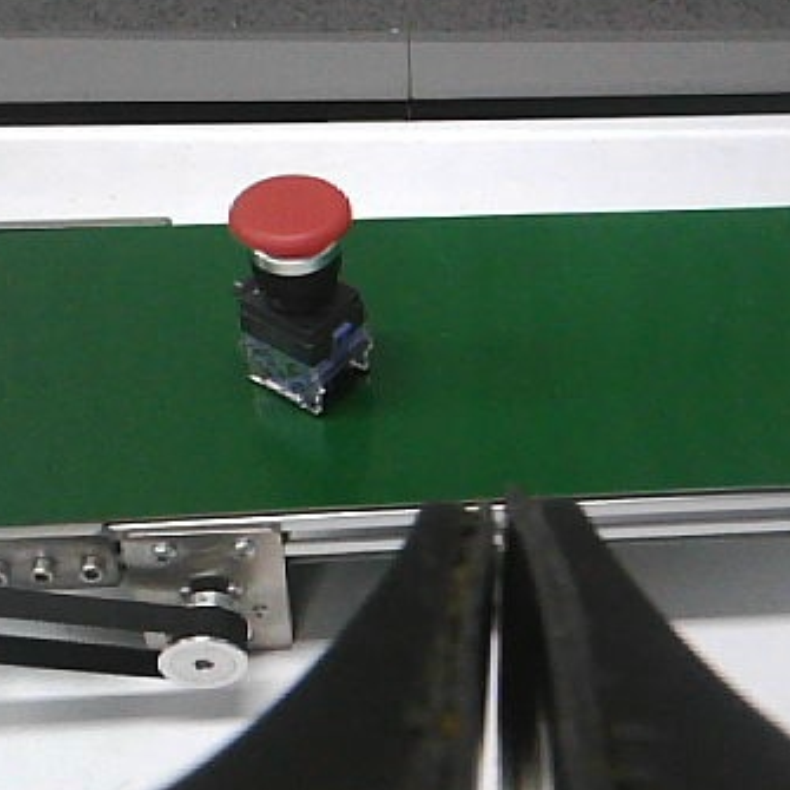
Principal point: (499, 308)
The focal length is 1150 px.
Camera-frame coordinates of the red button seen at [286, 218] (x right, y up, z forward), in centimeters?
Answer: [-6.6, 2.8, 35.7]
